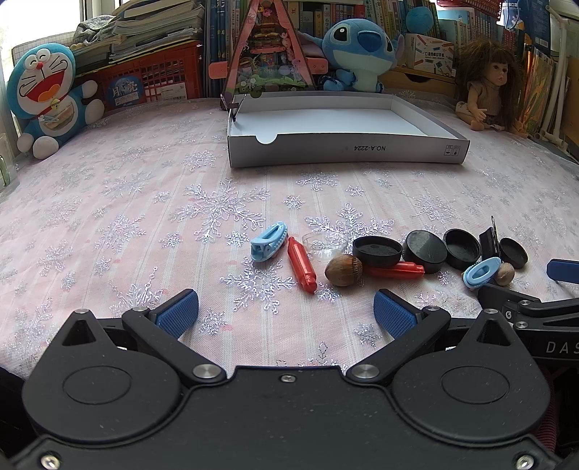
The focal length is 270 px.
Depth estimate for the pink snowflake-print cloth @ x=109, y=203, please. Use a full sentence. From where the picture was taken, the pink snowflake-print cloth @ x=109, y=203 is about 9.1 in away.
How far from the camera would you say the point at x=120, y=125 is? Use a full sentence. The point at x=120, y=125 sits 16.7 in from the camera.
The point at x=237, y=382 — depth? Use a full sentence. Judging by eye, the point at x=237, y=382 is 2.2 in from the camera.
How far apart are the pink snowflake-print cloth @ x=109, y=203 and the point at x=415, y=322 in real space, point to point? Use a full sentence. The point at x=415, y=322 lies at a distance from the pink snowflake-print cloth @ x=109, y=203 of about 10.9 in.
